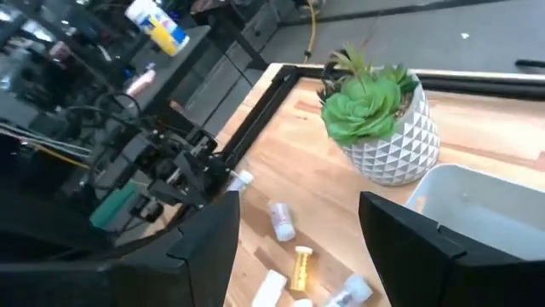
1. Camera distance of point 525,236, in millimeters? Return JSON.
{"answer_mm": 292}
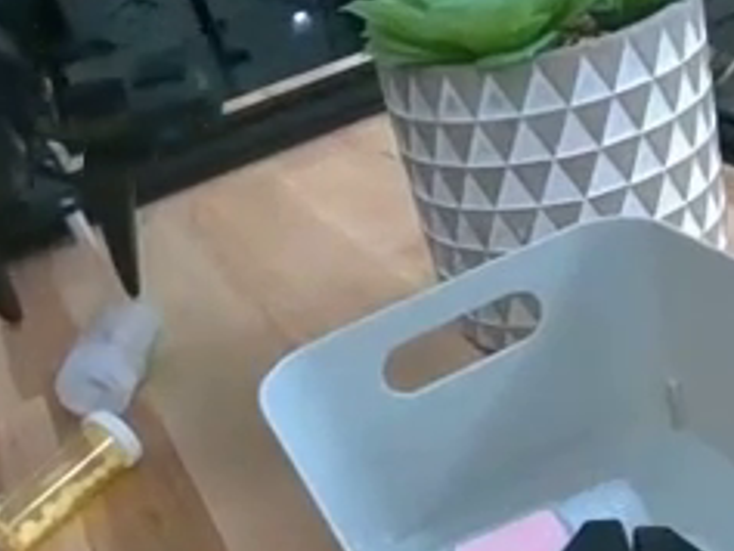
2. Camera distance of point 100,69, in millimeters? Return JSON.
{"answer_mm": 416}
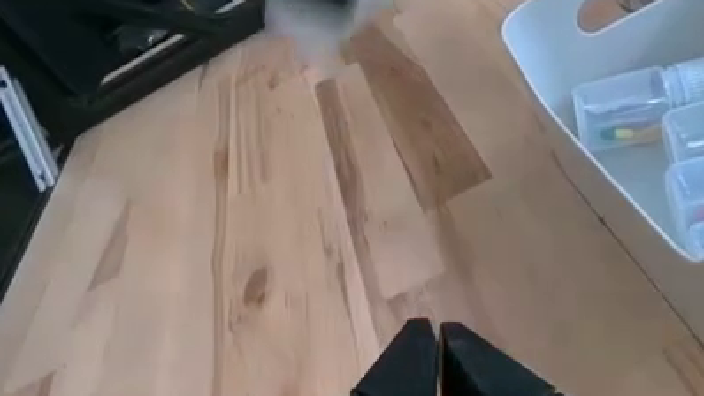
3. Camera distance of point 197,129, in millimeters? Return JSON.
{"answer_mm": 565}
